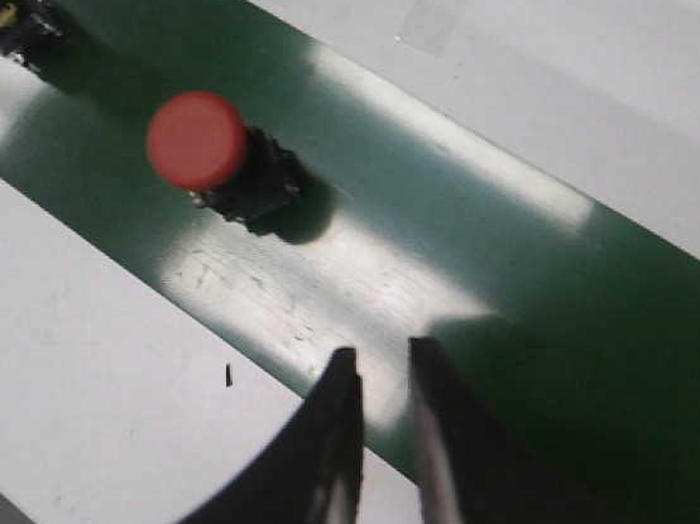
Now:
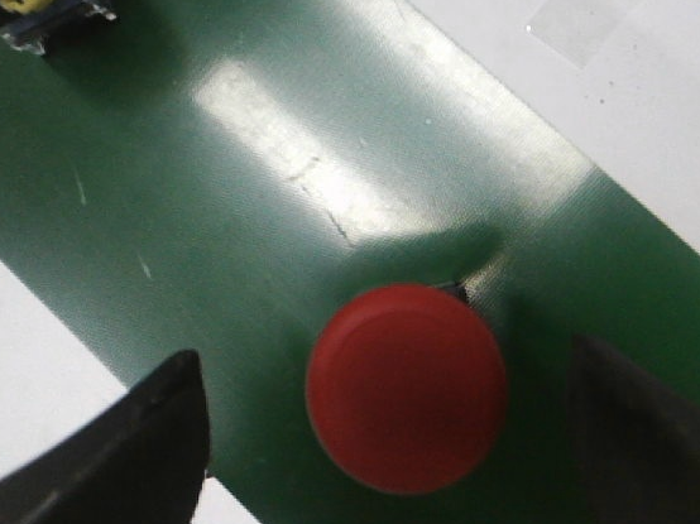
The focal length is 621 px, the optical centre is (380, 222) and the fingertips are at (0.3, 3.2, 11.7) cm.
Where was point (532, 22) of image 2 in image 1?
[399, 33]
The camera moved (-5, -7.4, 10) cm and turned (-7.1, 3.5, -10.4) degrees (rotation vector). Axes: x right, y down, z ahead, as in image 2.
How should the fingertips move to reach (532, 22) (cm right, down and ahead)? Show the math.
Match in image 1: (399, 33)
Lens distortion: small
Without the rotation = (399, 33) rotated by (7.1, -3.5, 10.4) degrees = (404, -51)
Disparity in x = 404 - 532 = -128 px
Pixels from centre = 404 - 380 = 24 px
Depth = (focal length · move right - pixels from centre · move ahead) / disparity = (621 · (-5) - 24 · 10) / (-128) = (-3105 - 240) / (-128) = -3345 / (-128) = 26.1 cm
Right of the camera = (x - centre x) · depth / focal length = (532 - 380) · 26.1 / 621 = 6.4 cm
Down from the camera = (y - centre y) · depth / focal length = (22 - 222) · 26.1 / 621 = -8.4 cm
Offset = (right, down, depth) - fingertips = (6.4, -8.4, 26.1) - (0.3, 3.2, 11.7) = (6.1, -11.6, 14.4) cm
If I closed now, would that point be between the fingertips? no
